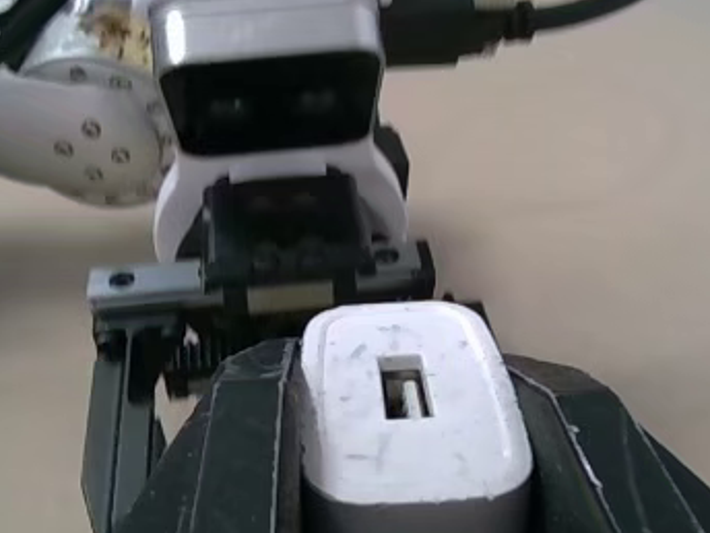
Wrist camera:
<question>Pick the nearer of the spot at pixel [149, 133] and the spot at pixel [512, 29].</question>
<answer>spot at pixel [512, 29]</answer>
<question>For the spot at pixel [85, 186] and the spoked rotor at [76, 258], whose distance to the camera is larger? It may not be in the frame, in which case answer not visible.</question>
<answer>not visible</answer>
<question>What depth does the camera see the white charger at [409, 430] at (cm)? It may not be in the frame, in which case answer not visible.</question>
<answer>7.8</answer>
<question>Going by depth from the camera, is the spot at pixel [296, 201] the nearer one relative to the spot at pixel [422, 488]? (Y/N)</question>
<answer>N</answer>
